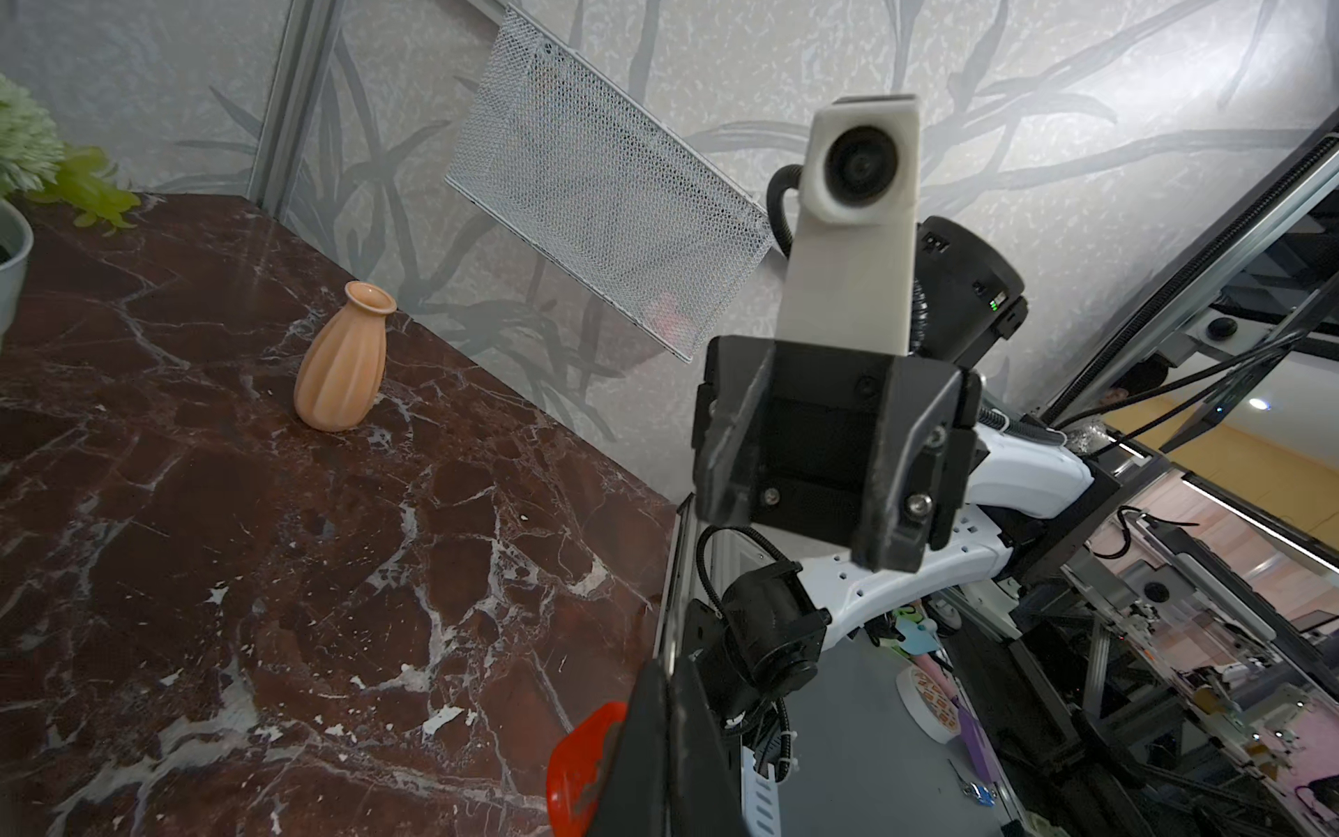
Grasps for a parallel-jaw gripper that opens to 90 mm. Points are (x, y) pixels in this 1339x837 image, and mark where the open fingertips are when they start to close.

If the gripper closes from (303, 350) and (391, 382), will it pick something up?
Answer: No

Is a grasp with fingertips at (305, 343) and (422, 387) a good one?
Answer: No

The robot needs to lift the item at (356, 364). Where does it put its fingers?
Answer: [[317, 315], [397, 345]]

